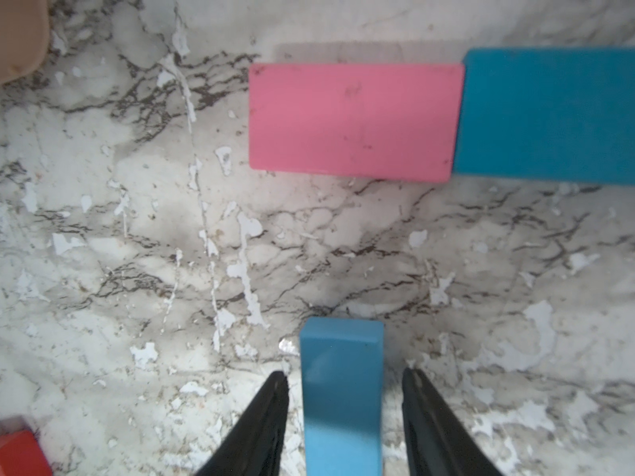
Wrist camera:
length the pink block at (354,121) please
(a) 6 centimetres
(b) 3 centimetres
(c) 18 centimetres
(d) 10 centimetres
a
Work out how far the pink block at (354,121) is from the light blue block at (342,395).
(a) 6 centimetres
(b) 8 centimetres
b
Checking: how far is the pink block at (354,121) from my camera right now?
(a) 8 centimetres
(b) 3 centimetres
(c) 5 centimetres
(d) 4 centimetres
a
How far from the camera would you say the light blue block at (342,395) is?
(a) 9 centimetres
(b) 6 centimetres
a
